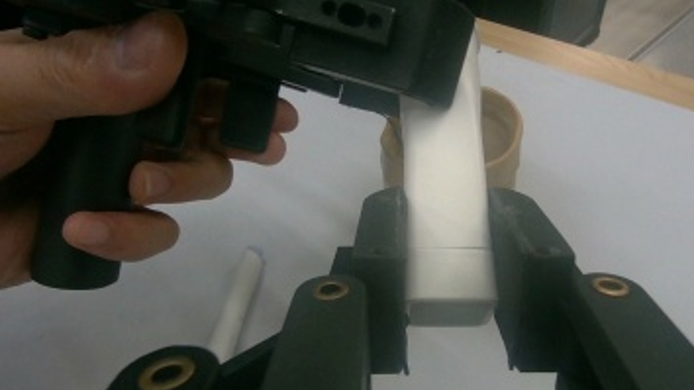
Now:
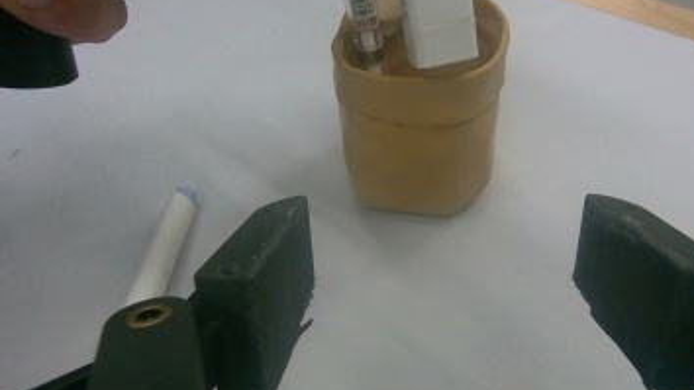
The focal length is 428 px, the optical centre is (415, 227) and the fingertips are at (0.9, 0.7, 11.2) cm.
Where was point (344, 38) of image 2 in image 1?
[390, 133]
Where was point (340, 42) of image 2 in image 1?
[387, 135]
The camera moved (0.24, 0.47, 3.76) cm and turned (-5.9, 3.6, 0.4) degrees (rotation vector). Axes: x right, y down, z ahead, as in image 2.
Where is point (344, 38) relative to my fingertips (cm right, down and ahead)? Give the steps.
Same point in image 1: (390, 133)
Lens distortion: small
Without the rotation = (390, 133) rotated by (5.9, -3.6, -0.4) degrees = (361, 85)
Shift in y = 85 - 38 = 47 px
Pixels from centre = 85 - 227 = -142 px
Depth = (focal length · move down - pixels from centre · move ahead) / shift = (428 · 0.47 - (-142) · 3.76) / 47 = (201.16 - (-533.92)) / 47 = 735.08 / 47 = 15.6 cm
Right of the camera = (x - centre x) · depth / focal length = (344 - 415) · 15.6 / 428 = -2.6 cm
Down from the camera = (y - centre y) · depth / focal length = (38 - 227) · 15.6 / 428 = -6.9 cm
Offset = (right, down, depth) - fingertips = (-2.6, -6.9, 15.6) - (0.9, 0.7, 11.2) = (-3.5, -7.6, 4.4) cm
Is that point where the fingertips would close? no
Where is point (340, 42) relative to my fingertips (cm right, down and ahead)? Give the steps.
Same point in image 1: (387, 135)
Lens distortion: small
Without the rotation = (387, 135) rotated by (5.9, -3.6, -0.4) degrees = (358, 87)
Shift in y = 87 - 42 = 45 px
Pixels from centre = 87 - 227 = -140 px
Depth = (focal length · move down - pixels from centre · move ahead) / shift = (428 · 0.47 - (-140) · 3.76) / 45 = (201.16 - (-526.4)) / 45 = 727.56 / 45 = 16.2 cm
Right of the camera = (x - centre x) · depth / focal length = (340 - 415) · 16.2 / 428 = -2.8 cm
Down from the camera = (y - centre y) · depth / focal length = (42 - 227) · 16.2 / 428 = -7.0 cm
Offset = (right, down, depth) - fingertips = (-2.8, -7.0, 16.2) - (0.9, 0.7, 11.2) = (-3.7, -7.7, 5.0) cm
Is that point where the fingertips would close? no
